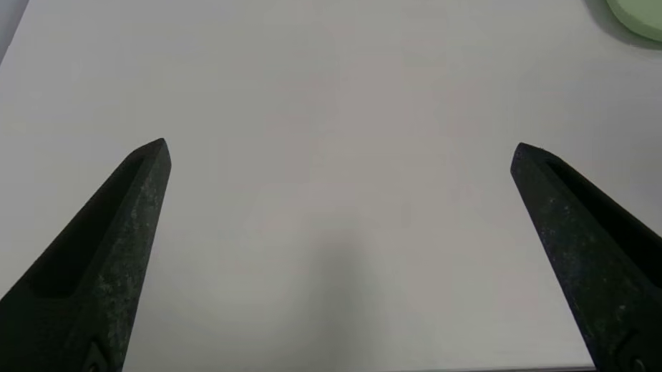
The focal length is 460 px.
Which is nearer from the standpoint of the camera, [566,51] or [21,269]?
[21,269]

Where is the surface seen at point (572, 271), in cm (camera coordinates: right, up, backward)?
(5.0, -1.8, -9.9)

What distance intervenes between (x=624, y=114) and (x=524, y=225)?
0.092 metres

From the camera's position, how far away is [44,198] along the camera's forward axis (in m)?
0.264

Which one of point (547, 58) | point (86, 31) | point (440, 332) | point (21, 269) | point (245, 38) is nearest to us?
point (440, 332)

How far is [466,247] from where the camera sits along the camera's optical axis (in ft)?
0.754

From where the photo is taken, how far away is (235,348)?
21.5 centimetres

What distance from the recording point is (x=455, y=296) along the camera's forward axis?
0.718 ft

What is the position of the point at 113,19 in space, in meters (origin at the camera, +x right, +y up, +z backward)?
(-0.167, 0.127, -0.339)

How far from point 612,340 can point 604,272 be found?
0.012 m

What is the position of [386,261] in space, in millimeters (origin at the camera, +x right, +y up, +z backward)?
(27, -37, -230)

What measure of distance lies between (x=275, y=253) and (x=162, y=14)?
0.216 m

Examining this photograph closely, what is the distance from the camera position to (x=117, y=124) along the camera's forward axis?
0.288 metres

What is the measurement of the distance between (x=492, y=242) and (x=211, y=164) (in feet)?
0.519

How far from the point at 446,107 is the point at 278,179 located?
107 mm

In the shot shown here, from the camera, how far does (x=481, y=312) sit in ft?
0.703

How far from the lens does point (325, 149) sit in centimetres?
26.5

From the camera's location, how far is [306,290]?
226 mm

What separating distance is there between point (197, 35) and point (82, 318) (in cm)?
29.0

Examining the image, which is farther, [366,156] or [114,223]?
[366,156]

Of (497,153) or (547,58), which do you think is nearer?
(497,153)

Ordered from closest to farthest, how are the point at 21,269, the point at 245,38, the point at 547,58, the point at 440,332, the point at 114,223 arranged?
the point at 114,223 < the point at 440,332 < the point at 21,269 < the point at 547,58 < the point at 245,38

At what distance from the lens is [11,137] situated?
0.952ft
